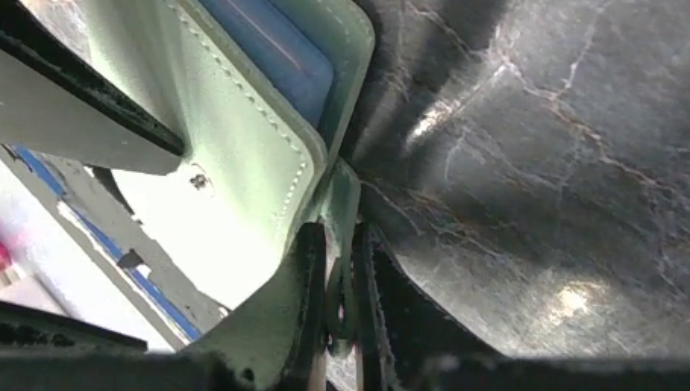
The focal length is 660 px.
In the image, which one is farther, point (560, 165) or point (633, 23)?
point (560, 165)

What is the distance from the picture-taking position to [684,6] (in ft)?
0.237

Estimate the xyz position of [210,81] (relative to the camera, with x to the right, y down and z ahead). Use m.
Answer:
(-0.026, -0.022, 0.127)

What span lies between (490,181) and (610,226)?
0.070 ft

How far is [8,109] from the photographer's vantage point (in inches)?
4.94

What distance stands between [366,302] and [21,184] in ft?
1.298

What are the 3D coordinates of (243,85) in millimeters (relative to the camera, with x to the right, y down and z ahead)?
(-19, -21, 123)

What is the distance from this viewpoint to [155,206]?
17.6 cm

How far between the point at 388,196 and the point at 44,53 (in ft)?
0.234

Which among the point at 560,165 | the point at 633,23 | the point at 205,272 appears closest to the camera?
the point at 633,23

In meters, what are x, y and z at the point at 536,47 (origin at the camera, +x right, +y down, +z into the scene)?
(0.027, -0.021, 0.090)

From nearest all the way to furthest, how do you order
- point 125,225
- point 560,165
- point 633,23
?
point 633,23 < point 560,165 < point 125,225

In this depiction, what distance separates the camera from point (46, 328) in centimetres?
11.3

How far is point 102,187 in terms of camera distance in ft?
0.972

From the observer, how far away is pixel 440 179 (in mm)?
122

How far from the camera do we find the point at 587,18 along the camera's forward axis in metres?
0.081

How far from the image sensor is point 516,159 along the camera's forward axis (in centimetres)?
10.5

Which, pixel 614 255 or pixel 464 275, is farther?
pixel 464 275

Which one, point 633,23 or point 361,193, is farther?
point 361,193

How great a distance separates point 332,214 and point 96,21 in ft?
0.223

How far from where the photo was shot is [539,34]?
8.8 cm

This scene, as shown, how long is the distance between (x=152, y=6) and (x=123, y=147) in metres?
0.031
